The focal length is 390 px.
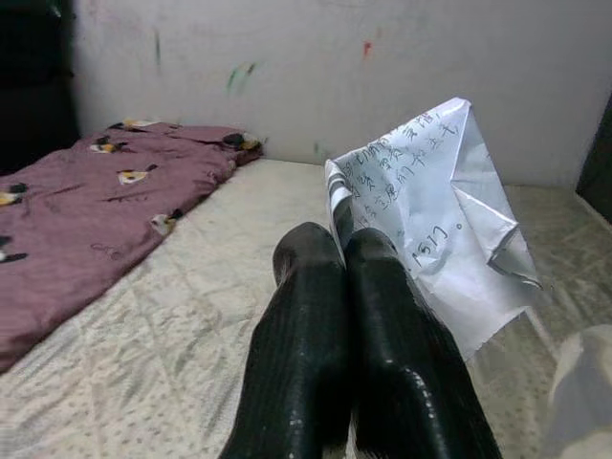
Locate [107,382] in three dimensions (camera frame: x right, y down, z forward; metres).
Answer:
(-0.276, 0.218, 0.550)

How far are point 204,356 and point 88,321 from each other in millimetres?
221

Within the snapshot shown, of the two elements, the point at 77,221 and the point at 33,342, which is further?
the point at 77,221

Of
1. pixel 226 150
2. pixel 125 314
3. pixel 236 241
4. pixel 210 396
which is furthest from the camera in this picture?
pixel 226 150

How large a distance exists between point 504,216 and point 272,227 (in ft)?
2.79

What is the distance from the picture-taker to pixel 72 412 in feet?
1.67

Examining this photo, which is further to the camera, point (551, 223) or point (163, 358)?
point (551, 223)

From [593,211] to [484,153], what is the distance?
3.888 feet

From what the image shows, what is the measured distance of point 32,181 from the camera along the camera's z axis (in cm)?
108.5

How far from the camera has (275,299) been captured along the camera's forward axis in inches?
2.80

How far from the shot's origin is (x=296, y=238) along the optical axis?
0.296 feet

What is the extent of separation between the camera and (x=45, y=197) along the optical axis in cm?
100.5

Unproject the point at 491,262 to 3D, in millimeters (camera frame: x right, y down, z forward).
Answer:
(51, 10, 106)

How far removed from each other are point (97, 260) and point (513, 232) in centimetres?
81.6

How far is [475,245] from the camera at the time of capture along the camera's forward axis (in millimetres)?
116

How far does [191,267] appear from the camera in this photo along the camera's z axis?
0.80 metres

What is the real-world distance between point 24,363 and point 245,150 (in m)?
0.88

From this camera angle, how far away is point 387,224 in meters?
0.13

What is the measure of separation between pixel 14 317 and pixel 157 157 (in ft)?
2.32

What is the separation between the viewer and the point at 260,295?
72.2 cm

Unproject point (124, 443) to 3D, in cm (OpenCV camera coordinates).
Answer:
(-21.7, 26.1, 47.3)

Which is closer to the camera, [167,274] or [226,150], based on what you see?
[167,274]

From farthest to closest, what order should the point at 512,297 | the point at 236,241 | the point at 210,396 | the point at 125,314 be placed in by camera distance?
1. the point at 236,241
2. the point at 125,314
3. the point at 210,396
4. the point at 512,297
